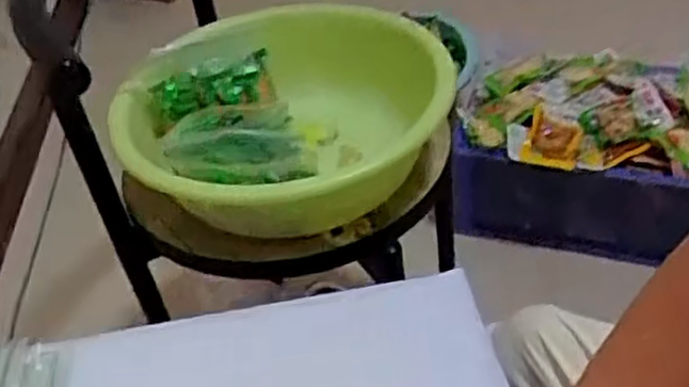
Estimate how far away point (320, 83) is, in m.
0.769
